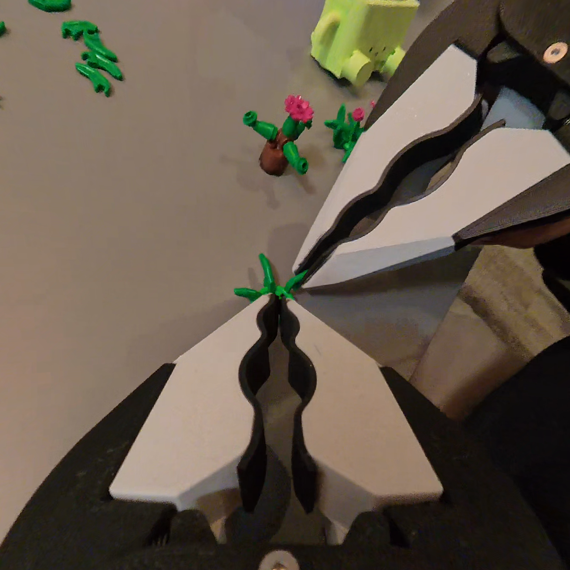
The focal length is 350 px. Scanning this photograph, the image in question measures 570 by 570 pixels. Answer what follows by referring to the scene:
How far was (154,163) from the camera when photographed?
17.9 centimetres

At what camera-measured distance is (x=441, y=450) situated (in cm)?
6.8

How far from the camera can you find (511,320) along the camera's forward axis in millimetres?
1362

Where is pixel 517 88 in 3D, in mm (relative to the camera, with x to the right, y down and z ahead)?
(87, -71, 142)

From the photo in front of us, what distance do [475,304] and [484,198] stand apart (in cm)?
135.8

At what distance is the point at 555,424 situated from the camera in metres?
0.17

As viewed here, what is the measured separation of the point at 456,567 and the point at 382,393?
0.04 metres

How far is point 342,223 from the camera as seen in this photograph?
154 millimetres

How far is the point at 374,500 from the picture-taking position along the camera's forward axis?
59mm

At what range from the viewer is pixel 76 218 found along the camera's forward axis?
0.495 feet

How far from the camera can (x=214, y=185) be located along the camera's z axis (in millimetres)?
188

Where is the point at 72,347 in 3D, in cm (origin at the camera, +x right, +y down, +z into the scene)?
(-7.8, 2.4, 12.7)

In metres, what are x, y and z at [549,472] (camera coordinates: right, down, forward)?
(0.123, 0.087, 0.152)

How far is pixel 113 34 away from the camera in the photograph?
20.7 centimetres
